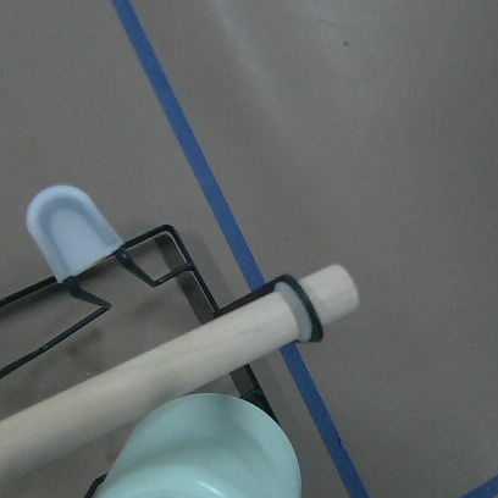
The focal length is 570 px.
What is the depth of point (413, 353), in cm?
34.0
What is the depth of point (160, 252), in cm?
32.4
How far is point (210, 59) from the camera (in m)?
0.342
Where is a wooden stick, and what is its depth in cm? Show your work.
Location: (86, 403)
Opposite edges: (54, 395), (78, 446)
Size in pixels = √((78 − 54)² + (446 − 395)²) = 56 px
Physical size ≈ 1.3 cm
Depth = focal length × physical size / size in pixels = 570 × 1.3 / 56 = 13.2 cm
